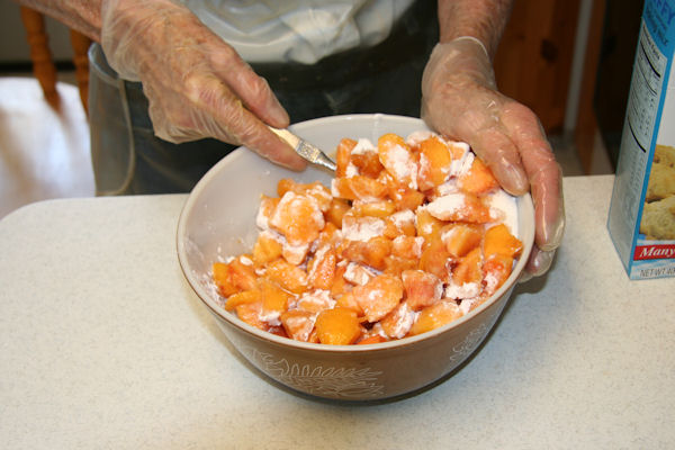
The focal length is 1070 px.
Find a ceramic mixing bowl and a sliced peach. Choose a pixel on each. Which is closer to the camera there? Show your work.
Ceramic mixing bowl: at (312, 361), depth ≈ 71.1 cm
Sliced peach: at (397, 160), depth ≈ 83.4 cm
Comparison: 71.1 < 83.4
Closer to the camera: ceramic mixing bowl
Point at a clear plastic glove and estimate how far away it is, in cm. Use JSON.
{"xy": [496, 136], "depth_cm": 83.1}
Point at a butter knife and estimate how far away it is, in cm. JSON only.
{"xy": [305, 149], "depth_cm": 88.5}
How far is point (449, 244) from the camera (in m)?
0.792
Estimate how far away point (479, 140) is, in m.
0.842
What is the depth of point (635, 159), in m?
0.817
